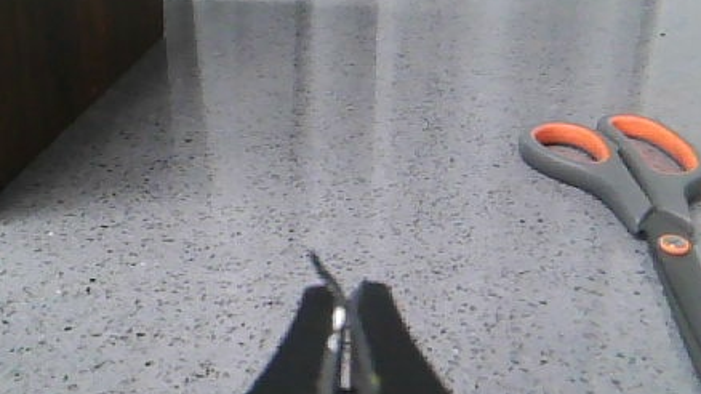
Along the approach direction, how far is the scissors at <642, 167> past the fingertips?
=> 0.215 m.
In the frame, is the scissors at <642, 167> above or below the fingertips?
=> Above.
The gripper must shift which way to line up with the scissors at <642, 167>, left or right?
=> Right.
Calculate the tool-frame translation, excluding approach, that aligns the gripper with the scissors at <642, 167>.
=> 0.130 m right and 0.067 m down.
